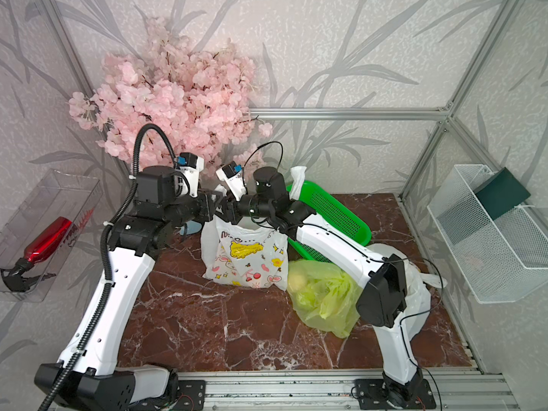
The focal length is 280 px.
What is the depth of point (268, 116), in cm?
98.8
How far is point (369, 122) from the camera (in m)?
1.025
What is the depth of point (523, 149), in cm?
72.4
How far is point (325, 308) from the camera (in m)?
0.753
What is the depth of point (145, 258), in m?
0.456
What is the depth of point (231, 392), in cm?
76.5
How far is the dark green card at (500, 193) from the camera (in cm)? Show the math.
Actual size ≈ 9.9 cm
Endpoints: (488, 178), (512, 208)
Apparent size = √((512 − 488)² + (208 − 178)²) = 38 px
Depth = focal length × actual size ÷ apparent size = 280 × 9.9 ÷ 38 = 72.9 cm
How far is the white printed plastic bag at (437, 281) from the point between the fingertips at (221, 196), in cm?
74.5
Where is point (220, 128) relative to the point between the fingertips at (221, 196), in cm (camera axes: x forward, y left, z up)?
5.9, 1.2, 18.8
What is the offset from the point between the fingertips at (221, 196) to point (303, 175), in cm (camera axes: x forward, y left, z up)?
6.0, -21.1, 5.9
